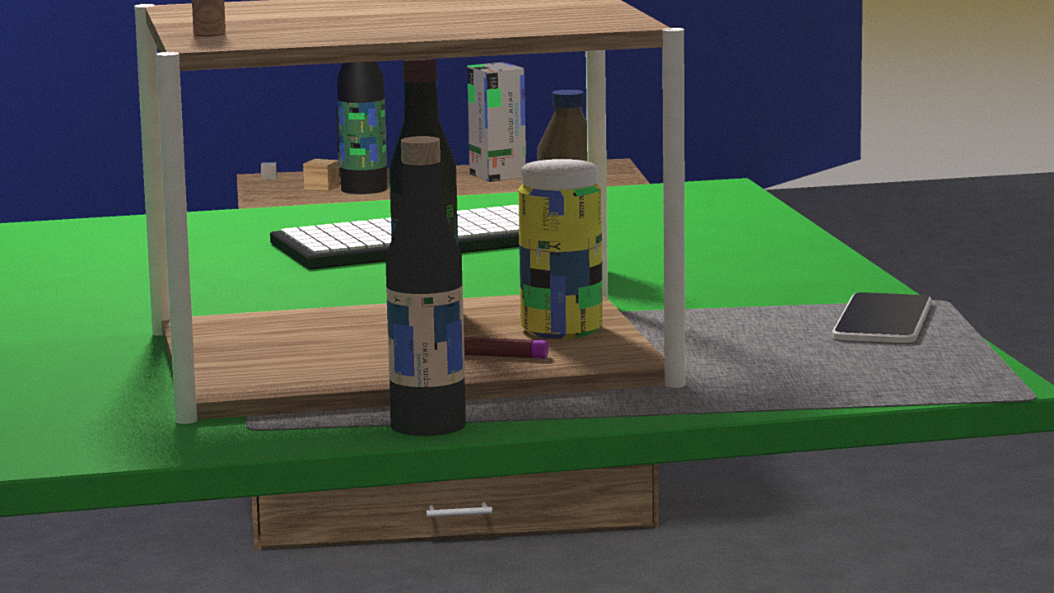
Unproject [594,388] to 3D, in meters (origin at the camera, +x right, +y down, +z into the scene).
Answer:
(0.056, 0.076, 2.239)

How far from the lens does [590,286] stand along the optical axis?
7.687ft

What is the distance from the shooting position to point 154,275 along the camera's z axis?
242.8 centimetres

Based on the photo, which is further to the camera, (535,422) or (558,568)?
(558,568)

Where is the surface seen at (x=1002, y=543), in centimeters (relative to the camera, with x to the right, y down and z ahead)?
(77.2, 40.0, 438.2)

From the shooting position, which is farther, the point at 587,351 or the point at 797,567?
the point at 797,567

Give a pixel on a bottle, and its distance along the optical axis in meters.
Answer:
(425, 303), 2.097 meters

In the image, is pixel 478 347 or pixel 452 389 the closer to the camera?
pixel 452 389

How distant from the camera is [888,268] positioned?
6.249m

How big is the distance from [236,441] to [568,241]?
369 millimetres

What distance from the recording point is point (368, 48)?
7.005 feet

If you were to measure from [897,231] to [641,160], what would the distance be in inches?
25.80

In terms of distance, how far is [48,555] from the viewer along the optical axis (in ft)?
14.464

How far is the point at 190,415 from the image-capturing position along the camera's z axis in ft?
7.113

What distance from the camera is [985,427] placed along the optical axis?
2.191 metres

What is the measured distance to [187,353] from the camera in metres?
2.156

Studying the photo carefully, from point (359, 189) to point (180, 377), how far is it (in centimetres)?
222.9

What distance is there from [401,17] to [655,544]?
2.247m

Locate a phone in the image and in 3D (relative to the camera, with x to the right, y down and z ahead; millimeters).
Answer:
(882, 318), at (319, 20, 2421)
